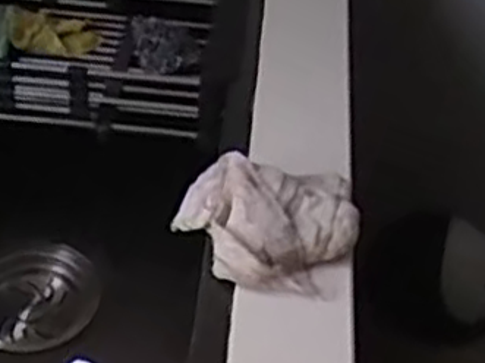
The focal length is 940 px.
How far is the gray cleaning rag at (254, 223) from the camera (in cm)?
72.0
